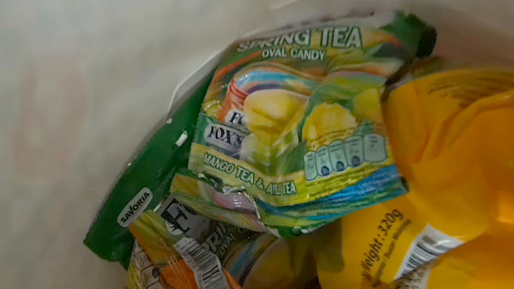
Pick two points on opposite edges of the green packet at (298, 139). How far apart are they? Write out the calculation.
True span ≈ 11.2 cm
Opposite edges: (279, 235), (323, 22)
Apparent span = √((323 − 279)² + (235 − 22)²) = 217 px
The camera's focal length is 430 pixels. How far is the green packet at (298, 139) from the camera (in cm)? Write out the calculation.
Depth = focal length × true span / apparent span = 430 × 11.2 / 217 = 22.2 cm
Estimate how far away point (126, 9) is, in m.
0.184
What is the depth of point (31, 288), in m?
0.180
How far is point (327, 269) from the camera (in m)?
0.200
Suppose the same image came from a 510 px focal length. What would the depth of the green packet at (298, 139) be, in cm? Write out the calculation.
Depth = focal length × true span / apparent span = 510 × 11.2 / 217 = 26.3 cm
